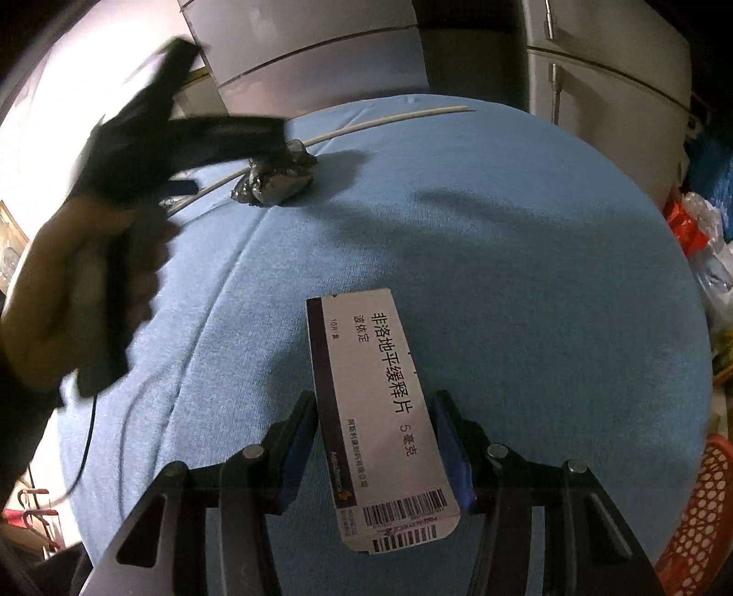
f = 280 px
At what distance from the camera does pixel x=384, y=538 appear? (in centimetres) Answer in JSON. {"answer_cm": 7.1}
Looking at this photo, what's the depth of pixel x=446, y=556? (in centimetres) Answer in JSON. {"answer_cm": 8.5}
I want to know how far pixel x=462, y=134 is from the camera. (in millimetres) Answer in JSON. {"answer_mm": 277}
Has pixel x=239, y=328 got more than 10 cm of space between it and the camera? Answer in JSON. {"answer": true}
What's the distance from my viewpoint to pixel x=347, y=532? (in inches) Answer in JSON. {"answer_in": 2.9}
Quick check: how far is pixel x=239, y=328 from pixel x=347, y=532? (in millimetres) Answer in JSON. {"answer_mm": 150}
